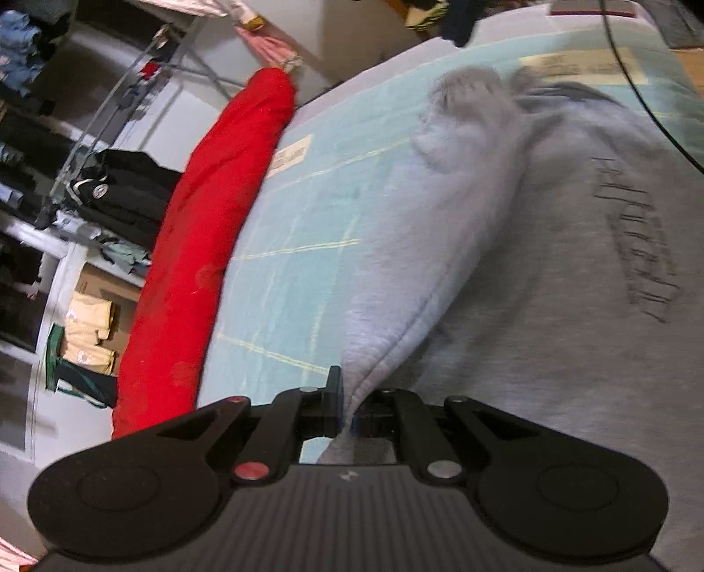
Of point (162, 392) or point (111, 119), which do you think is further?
point (111, 119)

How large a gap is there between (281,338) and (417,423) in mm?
375

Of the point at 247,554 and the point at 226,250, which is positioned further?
the point at 226,250

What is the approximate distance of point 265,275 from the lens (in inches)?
20.74

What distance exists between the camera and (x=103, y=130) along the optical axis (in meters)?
1.54

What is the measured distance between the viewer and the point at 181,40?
4.711 feet

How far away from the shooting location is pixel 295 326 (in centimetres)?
42.7

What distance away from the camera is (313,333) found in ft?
1.30

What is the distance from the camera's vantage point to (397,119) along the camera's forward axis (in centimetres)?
43.6

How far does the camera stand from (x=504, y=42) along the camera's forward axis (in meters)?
0.34

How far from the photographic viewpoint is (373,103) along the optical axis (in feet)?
1.64

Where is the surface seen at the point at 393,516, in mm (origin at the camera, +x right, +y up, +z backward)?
(7, -40, -49)

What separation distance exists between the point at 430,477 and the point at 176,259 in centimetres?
70.1

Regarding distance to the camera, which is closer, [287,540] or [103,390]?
[287,540]

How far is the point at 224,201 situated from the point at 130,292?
4.145ft

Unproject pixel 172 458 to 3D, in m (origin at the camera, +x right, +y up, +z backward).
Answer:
(-0.040, -0.037, -0.058)

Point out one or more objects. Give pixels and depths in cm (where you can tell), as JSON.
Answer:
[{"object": "mat", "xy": [308, 228], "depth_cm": 48.9}, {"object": "sweatshirt", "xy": [550, 264]}]

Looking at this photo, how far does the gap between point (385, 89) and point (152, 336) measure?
677 mm
